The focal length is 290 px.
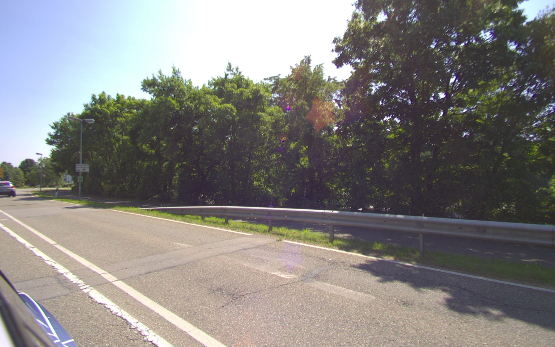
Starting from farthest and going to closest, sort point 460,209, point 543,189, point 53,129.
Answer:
point 53,129, point 460,209, point 543,189

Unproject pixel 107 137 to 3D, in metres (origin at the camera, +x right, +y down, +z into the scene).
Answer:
(-19.71, -4.03, 34.30)

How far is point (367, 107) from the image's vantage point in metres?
12.2

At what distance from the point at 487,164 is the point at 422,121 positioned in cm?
276

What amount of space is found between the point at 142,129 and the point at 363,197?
664 inches

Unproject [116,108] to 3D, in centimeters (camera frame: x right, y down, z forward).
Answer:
(-1658, -659, 3062)

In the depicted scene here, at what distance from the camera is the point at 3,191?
2592 cm

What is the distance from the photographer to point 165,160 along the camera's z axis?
93.3ft

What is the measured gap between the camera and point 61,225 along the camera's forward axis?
900cm

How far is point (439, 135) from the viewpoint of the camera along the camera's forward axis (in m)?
9.77

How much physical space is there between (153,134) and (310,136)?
478 inches

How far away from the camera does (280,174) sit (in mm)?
15448

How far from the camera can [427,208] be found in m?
10.2

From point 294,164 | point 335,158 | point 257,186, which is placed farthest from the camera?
point 257,186

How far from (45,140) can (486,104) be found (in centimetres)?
4460

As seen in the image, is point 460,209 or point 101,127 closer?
point 460,209

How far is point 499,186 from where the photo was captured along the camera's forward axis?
28.7 ft

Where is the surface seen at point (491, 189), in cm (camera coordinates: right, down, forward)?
(670, 51, 886)

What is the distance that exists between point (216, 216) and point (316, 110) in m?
6.82

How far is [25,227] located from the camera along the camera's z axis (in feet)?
28.7

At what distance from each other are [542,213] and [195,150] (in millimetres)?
17423

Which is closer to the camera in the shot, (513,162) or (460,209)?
(513,162)

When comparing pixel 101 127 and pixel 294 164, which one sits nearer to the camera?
pixel 294 164
